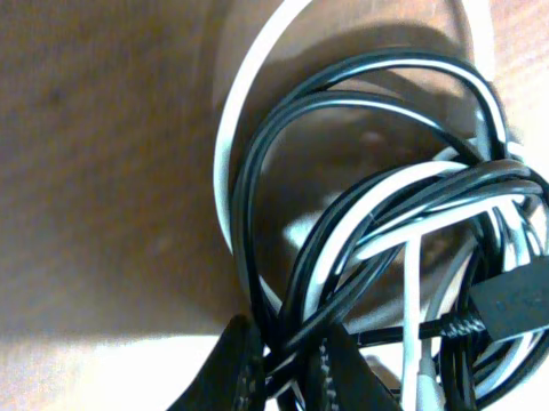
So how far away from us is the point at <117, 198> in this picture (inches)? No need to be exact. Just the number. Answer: 3
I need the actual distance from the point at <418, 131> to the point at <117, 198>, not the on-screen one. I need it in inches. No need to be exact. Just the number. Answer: 3
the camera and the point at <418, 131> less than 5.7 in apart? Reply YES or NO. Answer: YES
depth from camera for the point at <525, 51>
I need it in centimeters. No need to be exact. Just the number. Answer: 9
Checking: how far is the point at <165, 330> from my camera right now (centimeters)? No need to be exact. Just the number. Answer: 9
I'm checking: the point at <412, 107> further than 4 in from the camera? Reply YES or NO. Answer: NO
